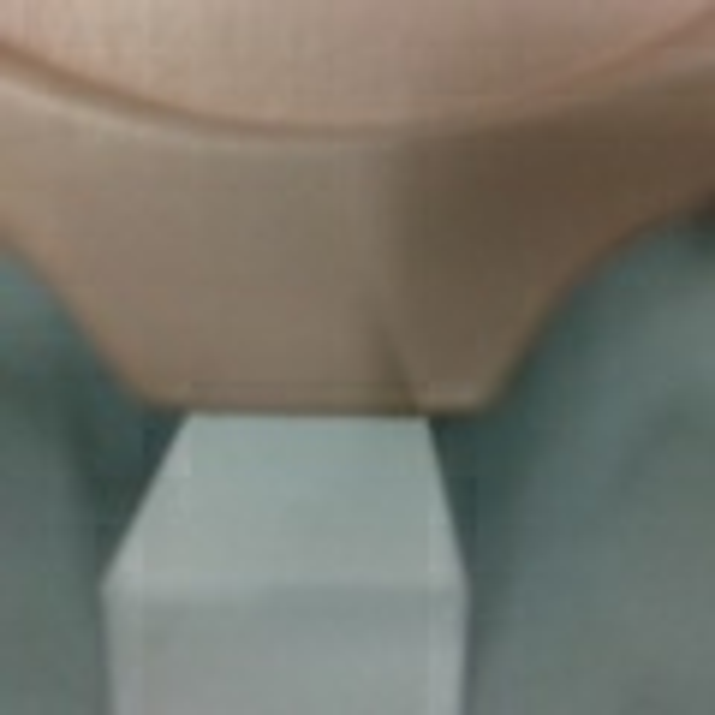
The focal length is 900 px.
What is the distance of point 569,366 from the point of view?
0.089m

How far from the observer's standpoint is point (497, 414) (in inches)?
3.54

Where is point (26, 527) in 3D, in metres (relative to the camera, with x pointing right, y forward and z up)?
(-0.036, 0.092, -0.014)

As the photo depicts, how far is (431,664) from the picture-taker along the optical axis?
1.91 inches

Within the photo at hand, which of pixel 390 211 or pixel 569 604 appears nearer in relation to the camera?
pixel 390 211

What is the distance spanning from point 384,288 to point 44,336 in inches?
1.50

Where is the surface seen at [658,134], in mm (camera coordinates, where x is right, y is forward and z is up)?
(20, 65, 18)

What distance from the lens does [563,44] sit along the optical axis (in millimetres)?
73

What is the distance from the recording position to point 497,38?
74 mm

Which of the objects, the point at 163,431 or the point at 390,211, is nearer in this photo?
the point at 390,211

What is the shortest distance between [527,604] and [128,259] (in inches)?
2.18

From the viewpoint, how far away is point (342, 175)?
2.57 inches

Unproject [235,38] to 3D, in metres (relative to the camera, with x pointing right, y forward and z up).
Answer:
(-0.013, 0.076, 0.029)

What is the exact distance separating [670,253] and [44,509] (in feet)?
0.218

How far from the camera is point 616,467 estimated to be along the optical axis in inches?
3.62

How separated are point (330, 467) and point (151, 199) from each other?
0.023 metres

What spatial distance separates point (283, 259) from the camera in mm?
66

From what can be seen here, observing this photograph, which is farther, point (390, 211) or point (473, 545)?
point (473, 545)

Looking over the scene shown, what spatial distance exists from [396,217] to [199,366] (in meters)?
0.019

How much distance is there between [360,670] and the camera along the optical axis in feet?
0.160
